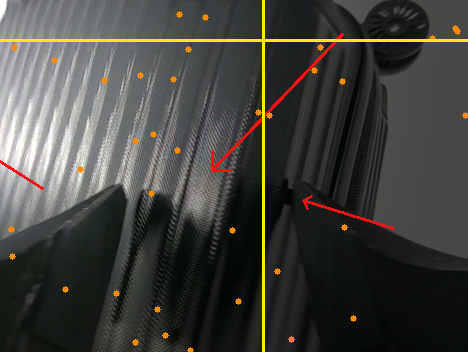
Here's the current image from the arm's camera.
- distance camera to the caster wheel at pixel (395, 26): 0.295 m.
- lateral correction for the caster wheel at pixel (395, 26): Right.
